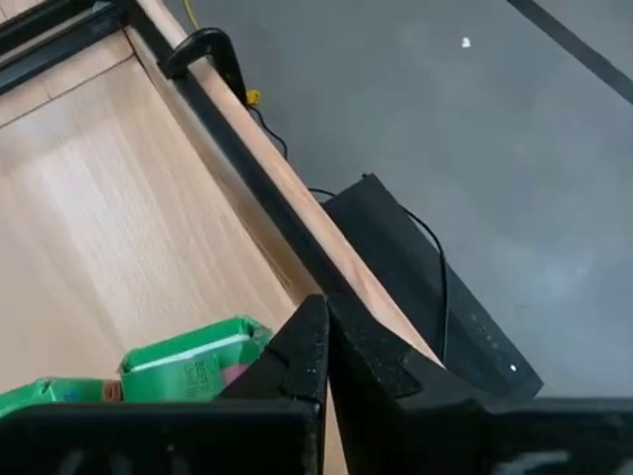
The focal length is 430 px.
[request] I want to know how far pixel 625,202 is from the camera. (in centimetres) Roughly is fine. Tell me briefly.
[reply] Along the camera's viewing axis, pixel 625,202 is 129 centimetres out.
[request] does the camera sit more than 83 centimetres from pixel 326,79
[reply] yes
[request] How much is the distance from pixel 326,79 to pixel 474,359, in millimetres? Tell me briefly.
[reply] The distance separating pixel 326,79 and pixel 474,359 is roughly 1087 millimetres.
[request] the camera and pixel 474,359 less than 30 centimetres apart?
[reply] no
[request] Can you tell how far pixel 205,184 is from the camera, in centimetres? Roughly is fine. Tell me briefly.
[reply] From the viewpoint of this photo, pixel 205,184 is 25 centimetres away.
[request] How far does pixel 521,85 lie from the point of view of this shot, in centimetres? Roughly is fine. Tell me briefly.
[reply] The distance between the lens and pixel 521,85 is 146 centimetres.
